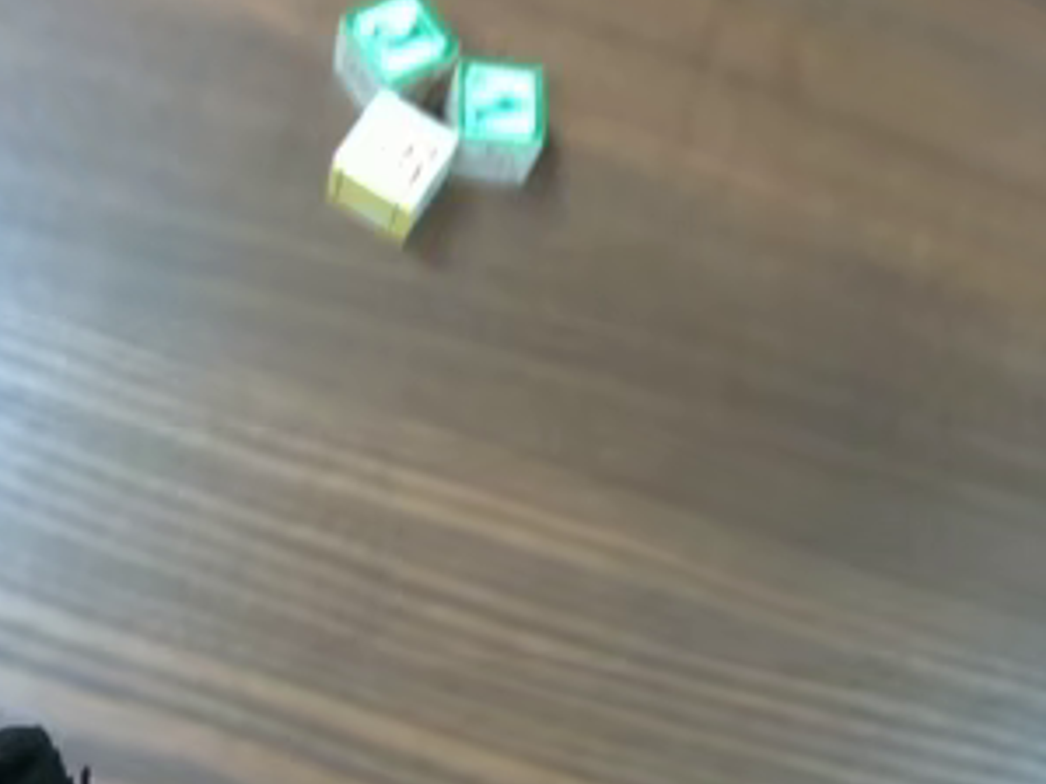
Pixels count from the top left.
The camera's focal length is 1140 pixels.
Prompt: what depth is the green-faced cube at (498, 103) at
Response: 14.9 inches.

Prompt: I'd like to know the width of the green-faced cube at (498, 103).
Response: 1.2 inches.

